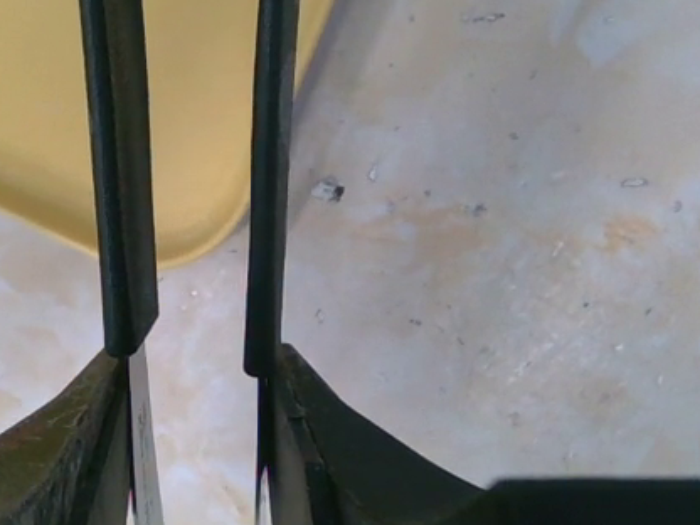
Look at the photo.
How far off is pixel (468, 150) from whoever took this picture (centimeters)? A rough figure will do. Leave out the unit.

22

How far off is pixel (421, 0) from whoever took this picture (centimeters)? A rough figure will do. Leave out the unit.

21

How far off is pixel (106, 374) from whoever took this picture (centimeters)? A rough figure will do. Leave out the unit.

12

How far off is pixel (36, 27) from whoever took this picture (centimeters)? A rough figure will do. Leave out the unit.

21

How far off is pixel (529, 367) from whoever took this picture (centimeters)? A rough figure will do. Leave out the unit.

23

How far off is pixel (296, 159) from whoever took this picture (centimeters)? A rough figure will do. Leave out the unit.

22

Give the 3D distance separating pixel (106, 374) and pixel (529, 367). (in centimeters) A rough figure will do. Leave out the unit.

15

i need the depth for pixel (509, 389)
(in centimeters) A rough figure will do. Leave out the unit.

23

